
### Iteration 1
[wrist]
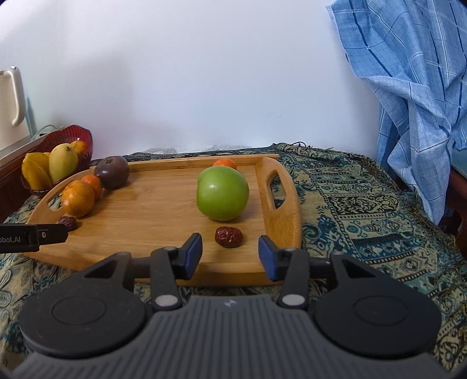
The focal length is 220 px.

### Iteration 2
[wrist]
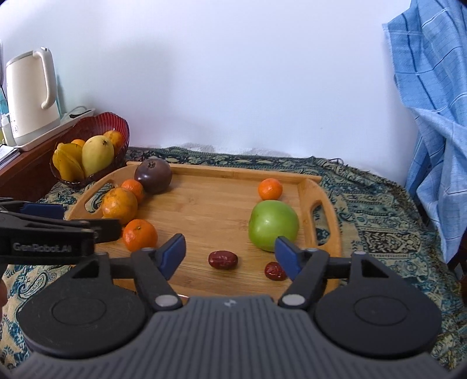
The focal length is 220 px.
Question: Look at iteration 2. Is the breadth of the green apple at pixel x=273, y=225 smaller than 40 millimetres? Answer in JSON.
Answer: {"answer": false}

